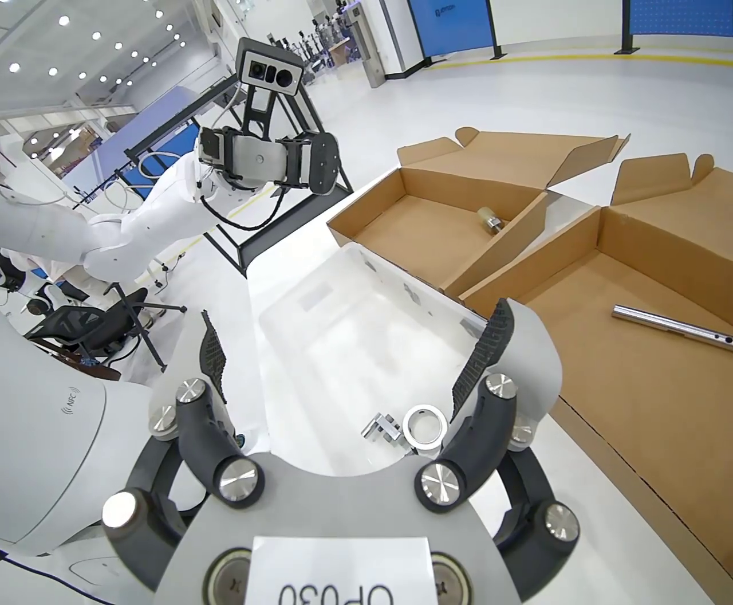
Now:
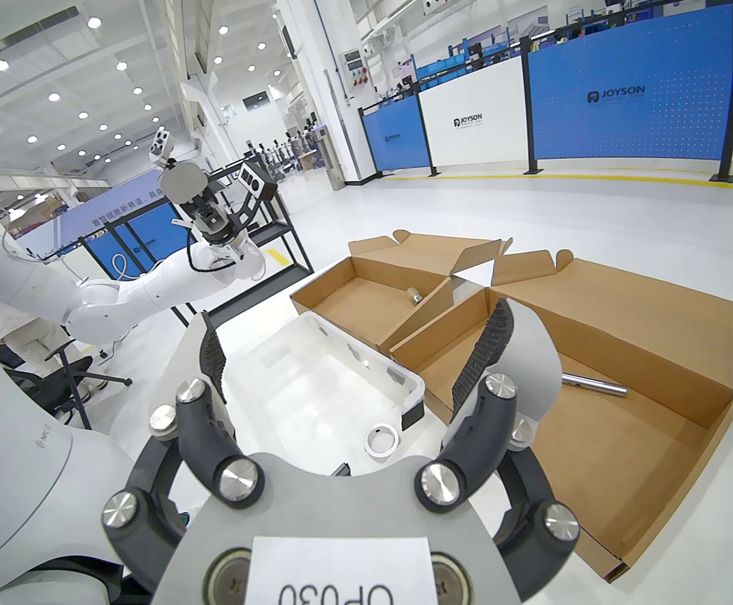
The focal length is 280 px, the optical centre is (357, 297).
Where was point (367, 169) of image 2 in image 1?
[413, 56]
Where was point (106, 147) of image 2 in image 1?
[126, 68]
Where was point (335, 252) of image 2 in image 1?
[378, 165]
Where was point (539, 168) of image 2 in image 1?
[635, 47]
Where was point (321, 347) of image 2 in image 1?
[370, 286]
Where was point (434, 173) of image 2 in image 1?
[498, 54]
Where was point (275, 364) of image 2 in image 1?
[317, 305]
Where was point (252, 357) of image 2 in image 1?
[288, 299]
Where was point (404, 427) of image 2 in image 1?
hidden
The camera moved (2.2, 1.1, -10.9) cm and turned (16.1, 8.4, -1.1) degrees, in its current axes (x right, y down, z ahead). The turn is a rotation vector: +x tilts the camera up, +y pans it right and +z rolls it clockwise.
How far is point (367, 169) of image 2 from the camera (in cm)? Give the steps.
Same point in image 1: (413, 56)
Lens distortion: too large to triangulate
Estimated depth ≈ 438.7 cm
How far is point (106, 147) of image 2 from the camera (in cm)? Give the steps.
Same point in image 1: (126, 68)
Lens distortion: too large to triangulate
Estimated depth ≈ 462.1 cm
